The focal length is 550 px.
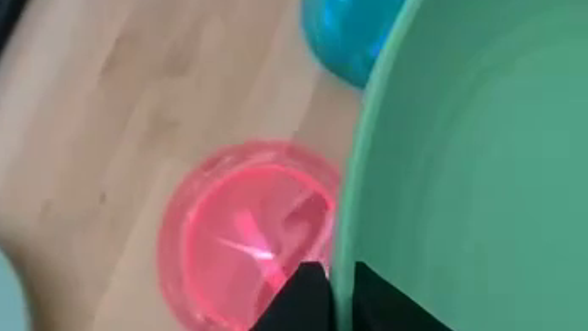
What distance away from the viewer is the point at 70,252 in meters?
0.435

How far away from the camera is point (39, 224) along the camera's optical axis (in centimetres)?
44.8

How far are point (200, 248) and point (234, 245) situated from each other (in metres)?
0.027

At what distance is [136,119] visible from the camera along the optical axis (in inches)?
17.80

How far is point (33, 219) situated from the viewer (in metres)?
0.451

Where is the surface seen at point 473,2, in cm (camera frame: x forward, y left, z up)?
(13.6, -4.3, 3.9)

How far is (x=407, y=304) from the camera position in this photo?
8.3 cm

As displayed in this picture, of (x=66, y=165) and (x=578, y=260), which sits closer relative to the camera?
(x=578, y=260)

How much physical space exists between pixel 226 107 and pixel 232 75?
0.089 ft

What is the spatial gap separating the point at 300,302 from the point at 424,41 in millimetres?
72

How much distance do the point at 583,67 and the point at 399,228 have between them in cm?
7.5

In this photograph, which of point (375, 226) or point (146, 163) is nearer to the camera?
point (375, 226)

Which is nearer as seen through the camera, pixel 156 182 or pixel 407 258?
pixel 407 258

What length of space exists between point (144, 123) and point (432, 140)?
0.354m

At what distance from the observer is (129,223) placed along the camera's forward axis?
0.429 m

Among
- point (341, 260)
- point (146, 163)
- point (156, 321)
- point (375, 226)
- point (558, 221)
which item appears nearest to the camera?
point (341, 260)

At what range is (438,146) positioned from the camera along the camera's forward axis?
0.134 metres

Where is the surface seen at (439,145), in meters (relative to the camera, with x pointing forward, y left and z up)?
(0.135, -0.035, 0.005)

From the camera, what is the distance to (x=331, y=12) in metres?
0.433

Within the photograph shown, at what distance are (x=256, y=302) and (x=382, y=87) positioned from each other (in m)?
0.303

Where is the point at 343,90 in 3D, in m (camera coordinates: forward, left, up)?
(0.416, -0.036, 0.055)

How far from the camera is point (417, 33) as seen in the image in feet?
0.405

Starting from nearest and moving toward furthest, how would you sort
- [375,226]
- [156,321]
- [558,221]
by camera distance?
[375,226]
[558,221]
[156,321]
